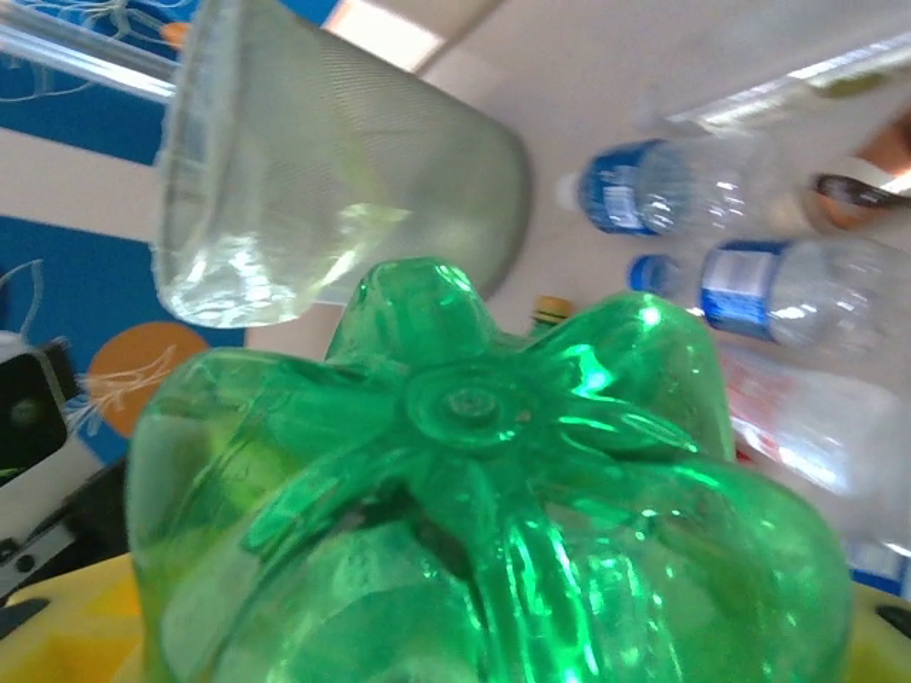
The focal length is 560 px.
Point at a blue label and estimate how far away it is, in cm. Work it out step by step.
Location: (608, 205)
Edge pixels: (618, 232), (622, 147)
Apparent span = √((622 - 618)² + (232 - 147)²) = 85 px
True span ≈ 5.7 cm
Distance from the camera = focal length × true span / apparent span = 560 × 5.7 / 85 = 37.6 cm
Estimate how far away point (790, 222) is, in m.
0.309
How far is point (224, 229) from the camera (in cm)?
35.7
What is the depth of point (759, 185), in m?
0.325
